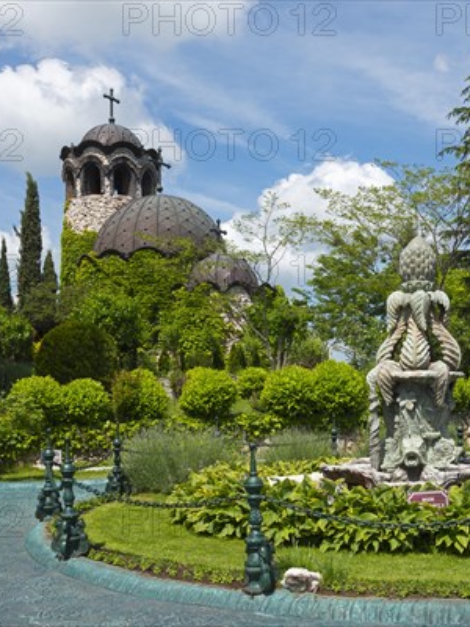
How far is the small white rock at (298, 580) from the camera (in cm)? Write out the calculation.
Endpoints: (281, 578), (322, 582)
Actual size ≈ 36.7 cm
Apparent size = √((322 - 281)² + (582 - 578)²) = 41 px
Focal length ≈ 710 px
Depth = focal length · actual size / apparent size = 710 · 36.7 / 41 = 635.5 cm
